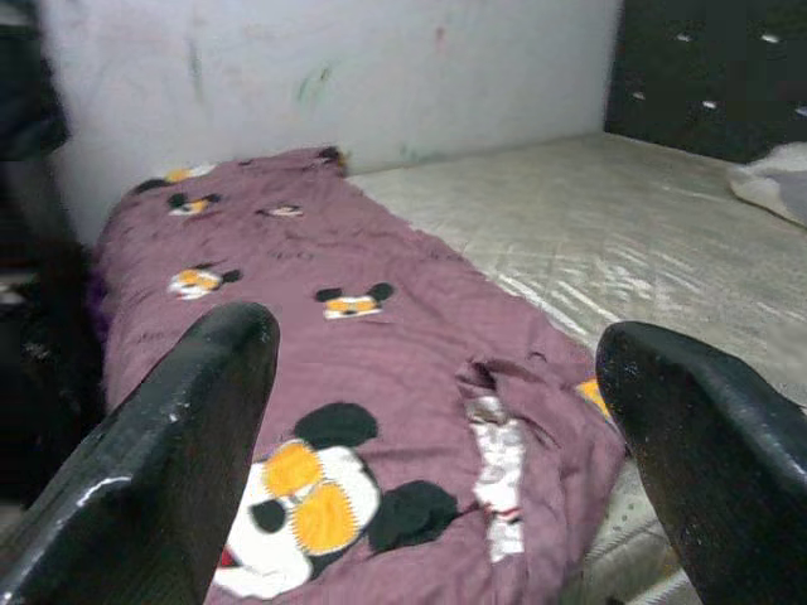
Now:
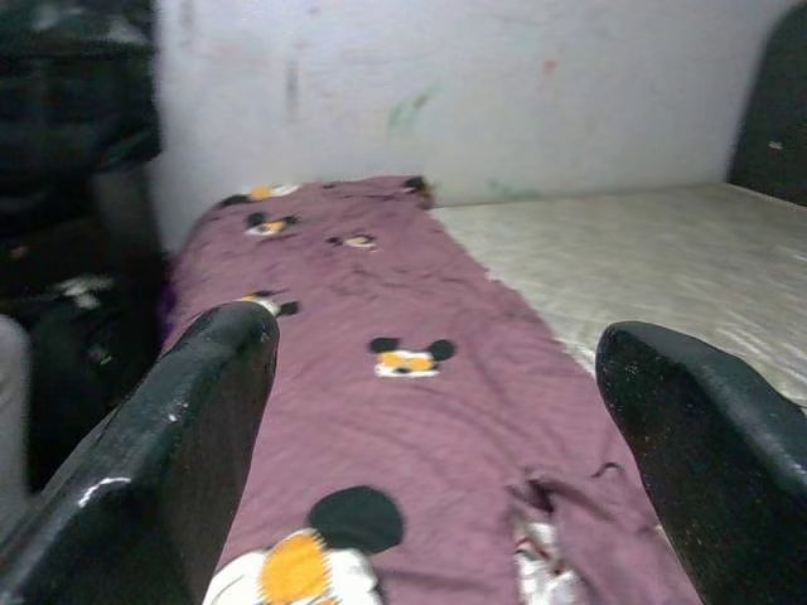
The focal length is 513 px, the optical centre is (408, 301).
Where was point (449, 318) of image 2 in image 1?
[383, 265]
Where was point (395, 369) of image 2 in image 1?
[342, 312]
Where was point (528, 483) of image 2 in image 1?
[473, 367]
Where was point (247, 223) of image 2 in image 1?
[169, 205]
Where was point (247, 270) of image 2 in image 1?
[181, 247]
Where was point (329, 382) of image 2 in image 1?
[286, 330]
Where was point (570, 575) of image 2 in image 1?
[514, 422]
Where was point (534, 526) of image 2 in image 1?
[481, 400]
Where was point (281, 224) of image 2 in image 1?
[205, 203]
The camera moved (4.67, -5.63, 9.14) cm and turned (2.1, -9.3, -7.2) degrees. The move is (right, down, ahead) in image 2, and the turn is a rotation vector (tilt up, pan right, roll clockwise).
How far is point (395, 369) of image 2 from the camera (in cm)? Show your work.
Same point in image 1: (342, 312)
Lens distortion: small
Corrected for the turn = (342, 312) rotated by (-2.1, 9.3, 7.2) degrees = (423, 328)
Disparity in y = 328 - 369 = -41 px
Pixels from centre = 328 - 301 = 27 px
Depth = (focal length * move down - pixels from centre * move ahead) / disparity = (513 * (-5.63) - 27 * 9.14) / (-41) = (-2888.19 - 246.78) / (-41) = -3134.97 / (-41) = 76.5 cm
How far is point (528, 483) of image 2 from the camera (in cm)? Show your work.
Same point in image 1: (473, 367)
Lens distortion: small
Corrected for the turn = (473, 367) rotated by (-2.1, 9.3, 7.2) degrees = (550, 402)
Disparity in y = 402 - 483 = -81 px
Pixels from centre = 402 - 301 = 101 px
Depth = (focal length * move down - pixels from centre * move ahead) / disparity = (513 * (-5.63) - 101 * 9.14) / (-81) = (-2888.19 - 923.14) / (-81) = -3811.33 / (-81) = 47.1 cm
